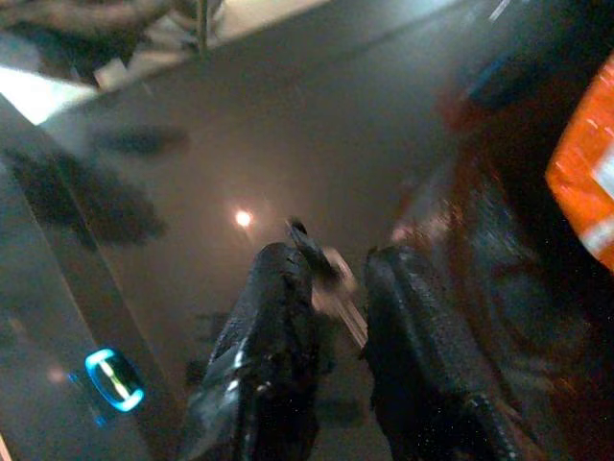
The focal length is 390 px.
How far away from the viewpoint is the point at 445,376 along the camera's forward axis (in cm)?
5.9

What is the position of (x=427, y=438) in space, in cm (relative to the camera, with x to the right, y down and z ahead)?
(2.0, 3.4, 6.1)

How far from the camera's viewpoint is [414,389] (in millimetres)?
62

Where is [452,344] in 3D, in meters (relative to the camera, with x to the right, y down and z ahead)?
(0.025, 0.020, 0.064)

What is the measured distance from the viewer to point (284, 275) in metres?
0.077

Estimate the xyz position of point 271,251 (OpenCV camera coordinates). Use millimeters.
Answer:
(-7, 6, 89)

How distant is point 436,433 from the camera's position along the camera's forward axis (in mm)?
59

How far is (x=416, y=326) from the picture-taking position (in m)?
0.067

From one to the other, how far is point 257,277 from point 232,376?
0.92 inches

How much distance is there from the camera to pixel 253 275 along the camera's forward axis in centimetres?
8.1

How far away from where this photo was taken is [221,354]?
0.065 meters

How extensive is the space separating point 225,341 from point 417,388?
33 millimetres

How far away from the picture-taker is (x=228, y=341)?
0.066 m

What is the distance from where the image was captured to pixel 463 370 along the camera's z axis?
0.060 m
